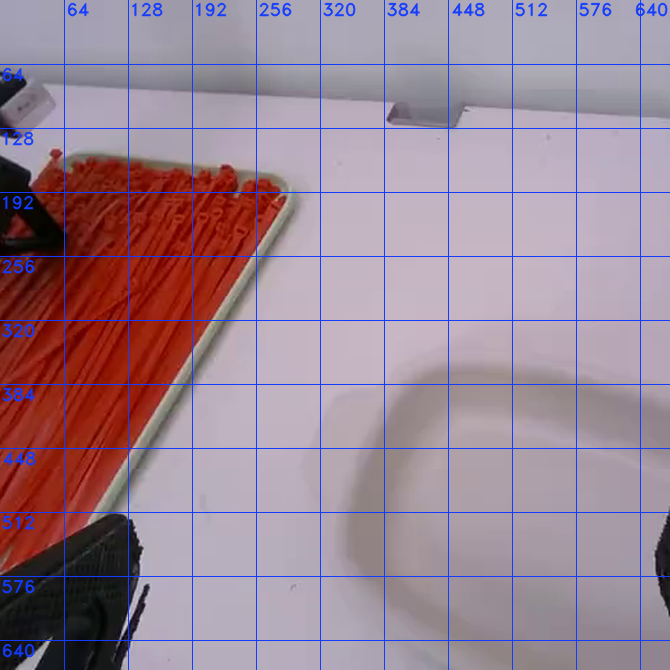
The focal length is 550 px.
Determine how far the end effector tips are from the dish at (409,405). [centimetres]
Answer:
19.5cm
